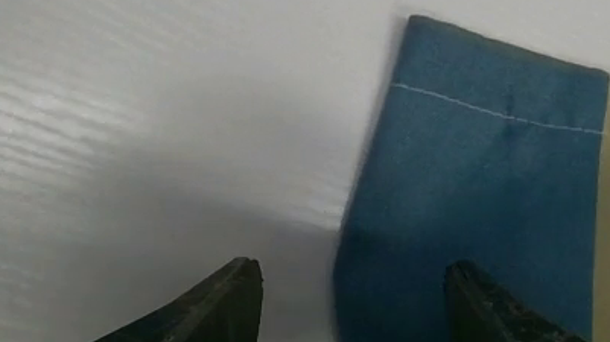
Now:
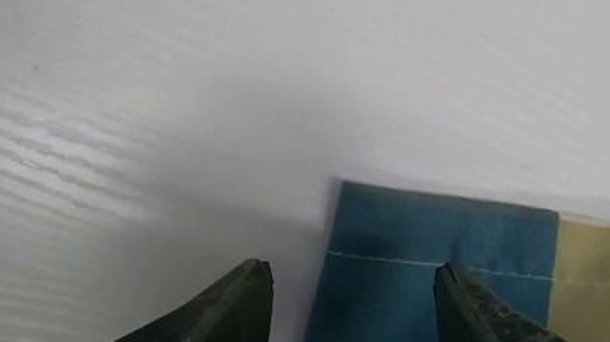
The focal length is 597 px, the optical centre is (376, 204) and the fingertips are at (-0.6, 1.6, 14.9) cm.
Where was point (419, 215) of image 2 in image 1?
[480, 58]
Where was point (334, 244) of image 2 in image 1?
[399, 77]
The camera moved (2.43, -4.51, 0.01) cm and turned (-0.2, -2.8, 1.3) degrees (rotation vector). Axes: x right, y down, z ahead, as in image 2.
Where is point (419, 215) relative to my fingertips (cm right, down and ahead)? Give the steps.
Same point in image 1: (480, 58)
Lens distortion: small
Without the rotation = (480, 58) rotated by (0.2, 2.8, -1.3) degrees = (507, 52)
Disparity in y = 52 - 215 = -163 px
Pixels from centre = 52 - 204 = -152 px
Depth = (focal length × move down - pixels from centre × move ahead) / disparity = (597 × (-4.51) - (-152) × 0.01) / (-163) = (-2692.47 - (-1.52)) / (-163) = -2690.95 / (-163) = 16.5 cm
Right of the camera = (x - centre x) × depth / focal length = (419 - 376) × 16.5 / 597 = 1.2 cm
Down from the camera = (y - centre y) × depth / focal length = (215 - 204) × 16.5 / 597 = 0.3 cm
From the fingertips = (right, down, depth) - fingertips = (1.2, 0.3, 16.5) - (-0.6, 1.6, 14.9) = (1.8, -1.3, 1.6) cm
Between the fingers? no
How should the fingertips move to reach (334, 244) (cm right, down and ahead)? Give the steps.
Same point in image 1: (399, 77)
Lens distortion: small
Without the rotation = (399, 77) rotated by (0.2, 2.8, -1.3) degrees = (425, 74)
Disparity in y = 74 - 244 = -170 px
Pixels from centre = 74 - 204 = -130 px
Depth = (focal length × move down - pixels from centre × move ahead) / disparity = (597 × (-4.51) - (-130) × 0.01) / (-170) = (-2692.47 - (-1.3)) / (-170) = -2691.17 / (-170) = 15.8 cm
Right of the camera = (x - centre x) × depth / focal length = (334 - 376) × 15.8 / 597 = -1.1 cm
Down from the camera = (y - centre y) × depth / focal length = (244 - 204) × 15.8 / 597 = 1.1 cm
From the fingertips = (right, down, depth) - fingertips = (-1.1, 1.1, 15.8) - (-0.6, 1.6, 14.9) = (-0.5, -0.5, 0.9) cm
Between the fingers? maybe
